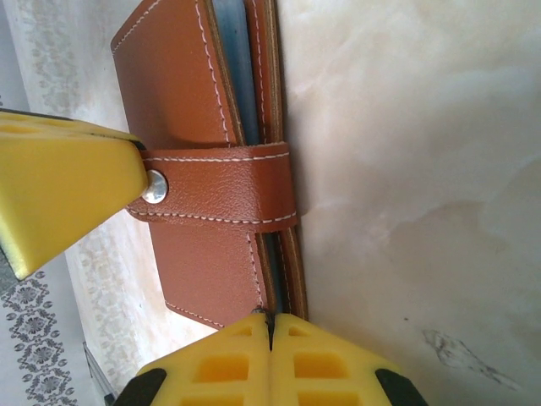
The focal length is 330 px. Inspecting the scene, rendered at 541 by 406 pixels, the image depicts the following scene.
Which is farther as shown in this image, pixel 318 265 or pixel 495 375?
pixel 318 265

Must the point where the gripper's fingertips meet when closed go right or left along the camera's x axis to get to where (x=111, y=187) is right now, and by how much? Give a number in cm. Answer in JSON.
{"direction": "left", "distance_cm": 4.3}

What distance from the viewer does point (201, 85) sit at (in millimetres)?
87

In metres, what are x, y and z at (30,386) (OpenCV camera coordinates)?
(-0.443, 0.330, 0.606)

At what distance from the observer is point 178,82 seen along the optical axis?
96 millimetres

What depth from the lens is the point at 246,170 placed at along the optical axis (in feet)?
0.263

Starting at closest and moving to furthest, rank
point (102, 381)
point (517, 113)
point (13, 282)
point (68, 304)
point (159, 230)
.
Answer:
point (517, 113)
point (13, 282)
point (159, 230)
point (102, 381)
point (68, 304)

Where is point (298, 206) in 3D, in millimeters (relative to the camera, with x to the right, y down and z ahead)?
(8, 0, 92)

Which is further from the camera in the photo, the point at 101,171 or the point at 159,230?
the point at 159,230

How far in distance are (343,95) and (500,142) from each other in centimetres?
3.3

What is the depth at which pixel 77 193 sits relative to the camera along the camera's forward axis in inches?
3.24

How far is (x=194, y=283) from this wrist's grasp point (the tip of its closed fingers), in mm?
42

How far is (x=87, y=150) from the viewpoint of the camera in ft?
0.273

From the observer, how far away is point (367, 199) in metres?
0.074

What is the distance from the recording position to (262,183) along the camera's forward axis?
0.081 m

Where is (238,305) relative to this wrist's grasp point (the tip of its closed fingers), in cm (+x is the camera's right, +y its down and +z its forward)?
(-1.1, -0.4, 1.0)

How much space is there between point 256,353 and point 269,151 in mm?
45

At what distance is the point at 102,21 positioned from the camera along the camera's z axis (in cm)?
18.6

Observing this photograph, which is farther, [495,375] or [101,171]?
[101,171]

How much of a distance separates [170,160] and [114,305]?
11.60 inches

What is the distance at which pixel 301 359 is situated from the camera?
0.071 m

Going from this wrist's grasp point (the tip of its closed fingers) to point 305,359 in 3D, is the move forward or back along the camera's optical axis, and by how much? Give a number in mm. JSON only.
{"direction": "back", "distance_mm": 22}

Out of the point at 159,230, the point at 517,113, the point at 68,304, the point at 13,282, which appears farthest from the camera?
the point at 68,304

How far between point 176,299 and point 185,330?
0.052m

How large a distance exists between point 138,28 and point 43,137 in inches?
2.09

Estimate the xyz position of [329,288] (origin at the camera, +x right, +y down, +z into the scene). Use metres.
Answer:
(0.016, 0.022, 0.089)

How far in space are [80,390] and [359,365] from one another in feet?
2.575
